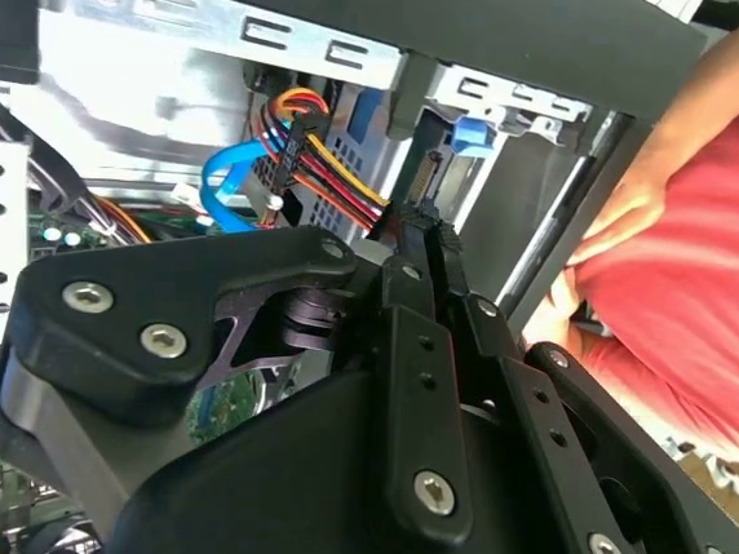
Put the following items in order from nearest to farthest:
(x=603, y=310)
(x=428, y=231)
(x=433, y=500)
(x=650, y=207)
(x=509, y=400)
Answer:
1. (x=433, y=500)
2. (x=509, y=400)
3. (x=428, y=231)
4. (x=650, y=207)
5. (x=603, y=310)

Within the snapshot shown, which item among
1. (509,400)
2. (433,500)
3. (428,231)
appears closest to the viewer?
(433,500)

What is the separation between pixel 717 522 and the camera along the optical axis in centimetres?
8.4

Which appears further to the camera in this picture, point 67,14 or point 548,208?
point 548,208

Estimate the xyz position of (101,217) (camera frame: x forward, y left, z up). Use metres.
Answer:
(0.224, 0.117, 0.026)

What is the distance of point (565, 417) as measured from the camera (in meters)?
0.090

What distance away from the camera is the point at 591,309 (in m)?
0.834

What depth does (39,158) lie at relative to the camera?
0.492ft

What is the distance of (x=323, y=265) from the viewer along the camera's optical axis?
0.105m

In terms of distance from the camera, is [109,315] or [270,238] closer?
[109,315]

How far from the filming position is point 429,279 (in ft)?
0.397

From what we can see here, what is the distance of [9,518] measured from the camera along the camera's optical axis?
14.02 inches

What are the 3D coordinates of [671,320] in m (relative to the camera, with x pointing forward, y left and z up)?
(0.698, -0.418, -0.061)

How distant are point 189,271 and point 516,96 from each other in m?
0.129

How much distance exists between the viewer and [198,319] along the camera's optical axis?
3.01 inches

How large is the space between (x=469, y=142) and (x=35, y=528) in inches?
14.98

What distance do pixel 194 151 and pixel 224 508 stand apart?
283mm

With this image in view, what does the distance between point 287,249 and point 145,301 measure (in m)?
0.034

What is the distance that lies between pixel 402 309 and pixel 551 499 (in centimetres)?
4.1

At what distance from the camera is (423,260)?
12.9 centimetres

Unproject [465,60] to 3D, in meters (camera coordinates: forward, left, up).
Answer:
(0.144, -0.027, 0.062)

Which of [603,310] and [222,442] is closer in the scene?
[222,442]

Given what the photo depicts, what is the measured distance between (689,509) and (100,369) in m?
0.092
